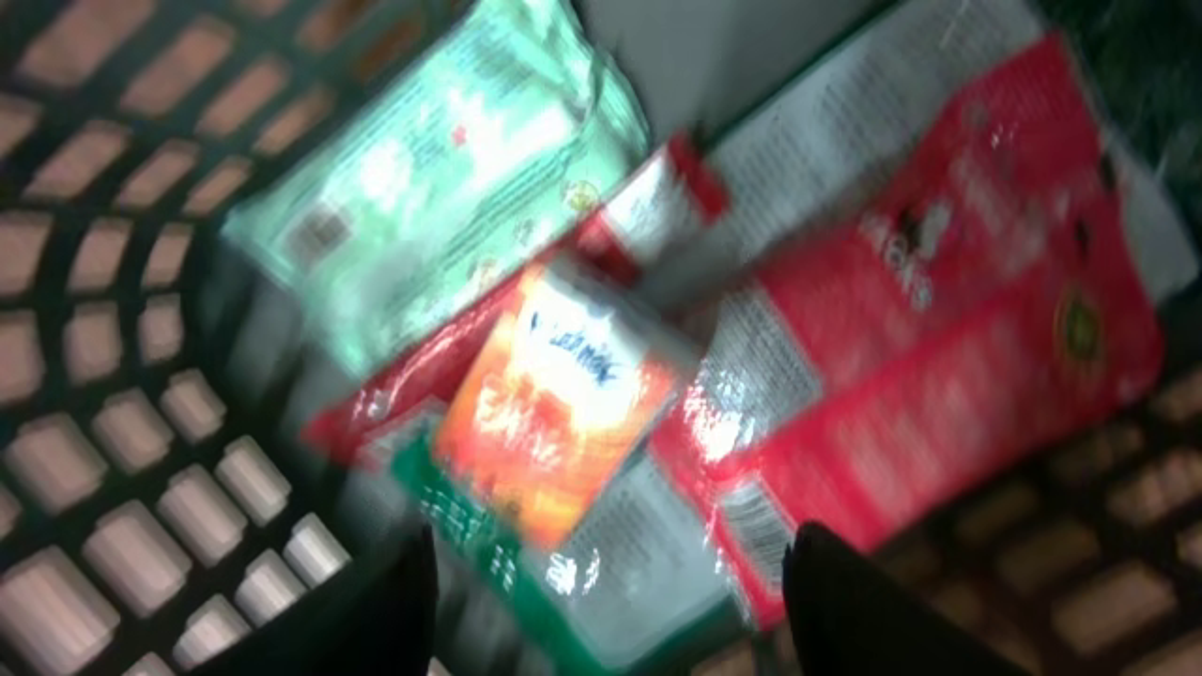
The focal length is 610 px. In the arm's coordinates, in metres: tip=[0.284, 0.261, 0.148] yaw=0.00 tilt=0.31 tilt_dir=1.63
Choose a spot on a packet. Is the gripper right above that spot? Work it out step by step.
Packet: at (491, 147)
Where the gripper would land: (606, 432)
Error right in the image ≈ -0.036 m
Error up in the image ≈ 0.078 m
Image right, in the arm's axes = (cos(yaw), sin(yaw)) = (cos(0.00), sin(0.00)) = (1.000, 0.000)
Image up, in the arm's axes = (-sin(yaw), cos(yaw)) = (0.000, 1.000)
Move = error right · image right + error up · image up = -0.036 · (1.000, 0.000) + 0.078 · (0.000, 1.000) = (-0.036, 0.078) m
New position = tip + move = (0.284, 0.261) + (-0.036, 0.078) = (0.248, 0.339) m
Length of the move = √((-0.036)² + 0.078²) = 0.086 m
Lined up (within 0.02 m)? 0.086 ≥ 0.02, so no
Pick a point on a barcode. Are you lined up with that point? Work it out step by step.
Barcode: at (757, 524)
Where the gripper would land: (606, 432)
Error right in the image ≈ 0.047 m
Error up in the image ≈ -0.034 m
Image right, in the arm's axes = (cos(yaw), sin(yaw)) = (cos(0.00), sin(0.00)) = (1.000, 0.000)
Image up, in the arm's axes = (-sin(yaw), cos(yaw)) = (0.000, 1.000)
Move = error right · image right + error up · image up = 0.047 · (1.000, 0.000) + (-0.034) · (0.000, 1.000) = (0.047, -0.034) m
New position = tip + move = (0.284, 0.261) + (0.047, -0.034) = (0.331, 0.227) m
Length of the move = √(0.047² + (-0.034)²) = 0.058 m
Lined up (within 0.02 m)? 0.058 ≥ 0.02, so no
